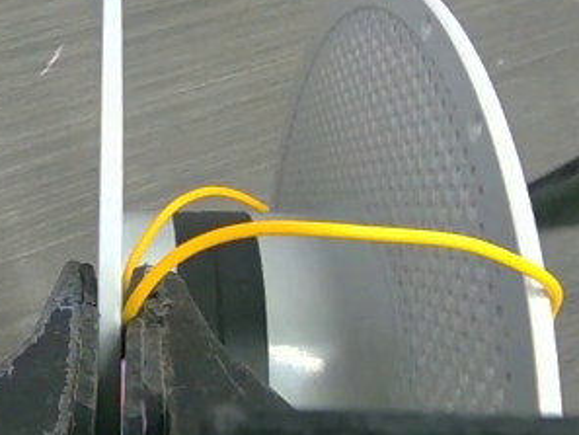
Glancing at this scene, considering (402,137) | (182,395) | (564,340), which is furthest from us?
(564,340)

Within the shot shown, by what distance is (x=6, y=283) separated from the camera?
447 millimetres

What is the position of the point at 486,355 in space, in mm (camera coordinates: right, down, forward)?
(31, 22, 146)

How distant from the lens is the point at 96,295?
0.120m

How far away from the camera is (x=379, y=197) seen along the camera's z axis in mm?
185

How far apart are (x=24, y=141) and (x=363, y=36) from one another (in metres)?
0.329

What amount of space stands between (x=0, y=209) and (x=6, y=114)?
0.199ft

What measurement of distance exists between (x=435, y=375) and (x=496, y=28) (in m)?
0.499

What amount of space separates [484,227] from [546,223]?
5.61 inches

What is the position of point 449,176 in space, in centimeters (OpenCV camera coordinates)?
(2.7, -0.7, 15.7)

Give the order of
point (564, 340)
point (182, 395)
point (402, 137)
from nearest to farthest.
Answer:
point (182, 395) < point (402, 137) < point (564, 340)

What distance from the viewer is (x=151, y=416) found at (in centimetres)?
8.0

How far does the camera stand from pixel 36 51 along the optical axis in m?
0.499

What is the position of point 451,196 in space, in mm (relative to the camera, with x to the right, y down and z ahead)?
(28, -4, 156)

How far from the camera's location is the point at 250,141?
1.729ft

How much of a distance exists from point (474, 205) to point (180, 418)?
0.084 m

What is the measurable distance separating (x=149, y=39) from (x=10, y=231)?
156mm

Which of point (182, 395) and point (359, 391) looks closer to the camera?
point (182, 395)

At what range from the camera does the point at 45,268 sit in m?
0.457

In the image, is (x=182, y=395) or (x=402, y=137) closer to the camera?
(x=182, y=395)

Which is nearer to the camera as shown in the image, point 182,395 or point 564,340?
point 182,395

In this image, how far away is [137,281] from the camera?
0.415 feet

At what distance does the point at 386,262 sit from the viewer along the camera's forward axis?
184 millimetres
